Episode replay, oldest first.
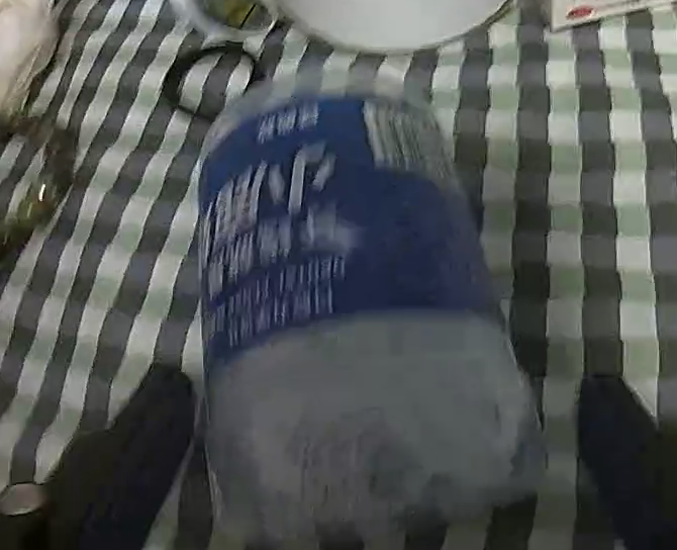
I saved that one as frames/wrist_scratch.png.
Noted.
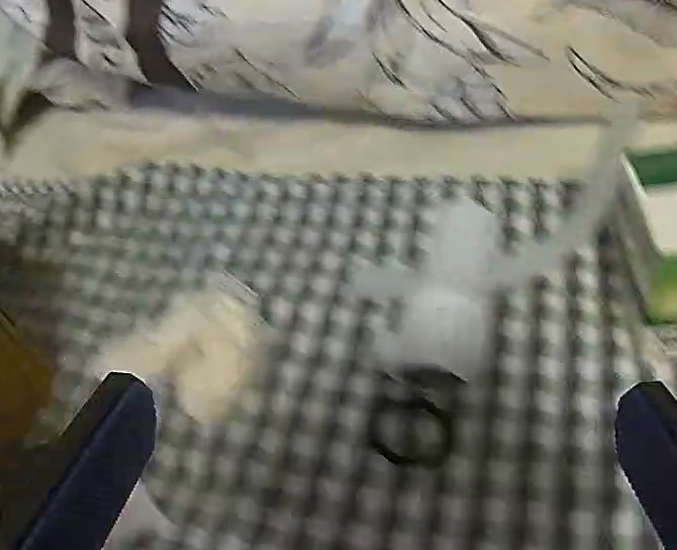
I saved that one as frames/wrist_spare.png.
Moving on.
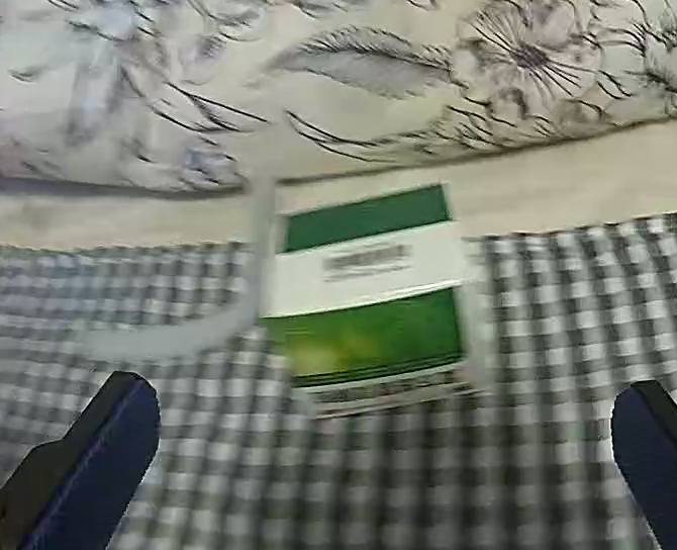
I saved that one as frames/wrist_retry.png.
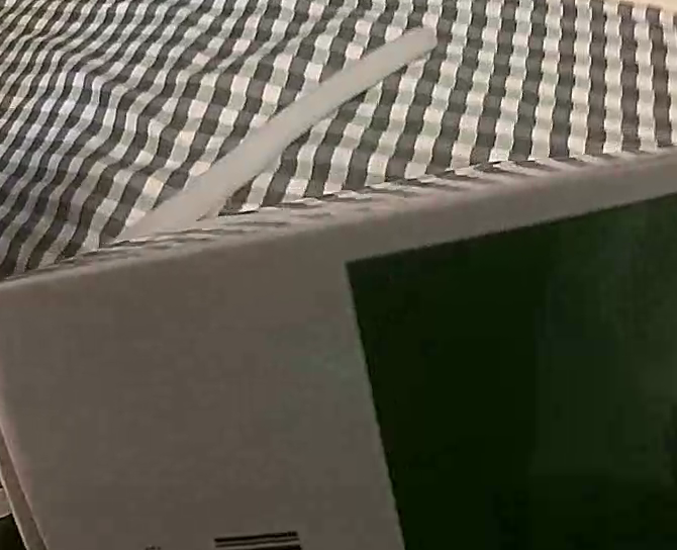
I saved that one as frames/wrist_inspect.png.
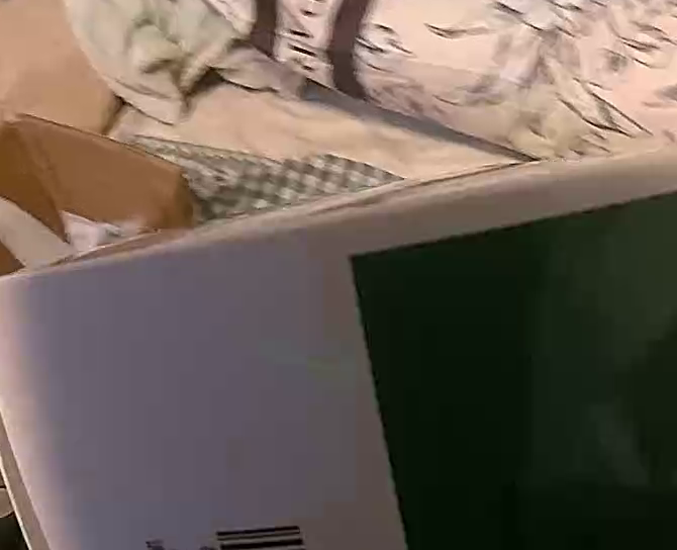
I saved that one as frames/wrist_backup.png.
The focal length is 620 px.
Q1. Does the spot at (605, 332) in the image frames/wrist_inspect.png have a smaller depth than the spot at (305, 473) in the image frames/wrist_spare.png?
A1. yes

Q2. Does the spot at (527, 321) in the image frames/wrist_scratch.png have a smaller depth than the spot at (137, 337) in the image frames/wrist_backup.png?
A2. no

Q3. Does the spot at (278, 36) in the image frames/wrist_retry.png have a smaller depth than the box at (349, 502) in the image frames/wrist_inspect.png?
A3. no

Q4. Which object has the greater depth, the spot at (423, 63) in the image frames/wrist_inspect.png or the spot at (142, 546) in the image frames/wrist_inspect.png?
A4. spot at (423, 63) in the image frames/wrist_inspect.png

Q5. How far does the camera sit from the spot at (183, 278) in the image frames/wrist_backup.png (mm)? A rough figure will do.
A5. 63

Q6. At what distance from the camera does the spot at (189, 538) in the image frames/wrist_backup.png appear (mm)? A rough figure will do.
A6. 67

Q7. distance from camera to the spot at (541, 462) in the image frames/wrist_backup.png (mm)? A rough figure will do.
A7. 65

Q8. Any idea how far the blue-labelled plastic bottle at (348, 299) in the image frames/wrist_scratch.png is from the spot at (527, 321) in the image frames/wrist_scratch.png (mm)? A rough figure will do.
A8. 69

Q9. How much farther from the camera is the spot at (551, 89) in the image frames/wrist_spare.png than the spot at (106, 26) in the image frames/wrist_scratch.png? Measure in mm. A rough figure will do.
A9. 137

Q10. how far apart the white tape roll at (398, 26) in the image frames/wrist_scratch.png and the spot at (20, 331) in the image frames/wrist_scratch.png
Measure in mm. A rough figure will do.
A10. 163

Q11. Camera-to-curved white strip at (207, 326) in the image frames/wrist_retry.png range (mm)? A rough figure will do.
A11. 363

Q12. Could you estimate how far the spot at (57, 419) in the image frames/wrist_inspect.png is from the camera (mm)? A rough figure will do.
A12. 65

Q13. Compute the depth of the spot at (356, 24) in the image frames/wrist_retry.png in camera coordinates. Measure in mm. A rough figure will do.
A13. 387

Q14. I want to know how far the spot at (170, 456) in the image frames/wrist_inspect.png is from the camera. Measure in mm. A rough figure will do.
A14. 65

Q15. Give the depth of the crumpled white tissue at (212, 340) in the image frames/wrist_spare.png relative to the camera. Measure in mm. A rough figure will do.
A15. 306

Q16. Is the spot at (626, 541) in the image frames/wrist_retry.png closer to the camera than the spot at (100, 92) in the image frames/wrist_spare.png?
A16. yes

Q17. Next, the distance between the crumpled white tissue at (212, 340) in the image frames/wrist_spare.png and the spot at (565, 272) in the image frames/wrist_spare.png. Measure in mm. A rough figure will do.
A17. 190

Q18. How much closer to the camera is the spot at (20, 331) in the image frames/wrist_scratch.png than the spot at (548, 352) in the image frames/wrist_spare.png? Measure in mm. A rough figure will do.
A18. 115

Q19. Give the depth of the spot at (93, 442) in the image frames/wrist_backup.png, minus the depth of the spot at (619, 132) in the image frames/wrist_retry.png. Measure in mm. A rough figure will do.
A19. -349

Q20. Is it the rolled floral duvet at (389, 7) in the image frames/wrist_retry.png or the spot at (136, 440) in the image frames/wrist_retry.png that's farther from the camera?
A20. rolled floral duvet at (389, 7) in the image frames/wrist_retry.png

